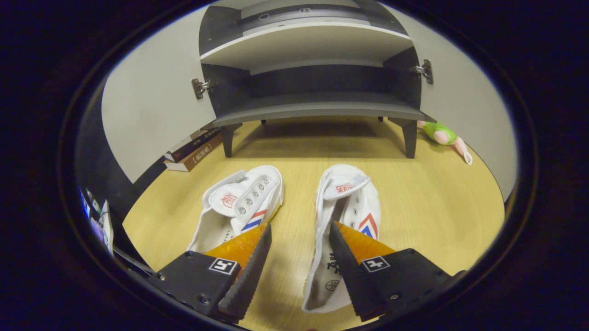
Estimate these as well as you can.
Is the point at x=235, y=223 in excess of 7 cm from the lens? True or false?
true
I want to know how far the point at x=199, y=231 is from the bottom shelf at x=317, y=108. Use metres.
~0.263 m
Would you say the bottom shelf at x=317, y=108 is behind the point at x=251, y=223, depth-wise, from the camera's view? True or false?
true
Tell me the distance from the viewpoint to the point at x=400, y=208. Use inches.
~7.0 in
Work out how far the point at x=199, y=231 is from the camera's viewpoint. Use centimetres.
~13.1 cm
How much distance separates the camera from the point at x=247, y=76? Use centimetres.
~40.1 cm
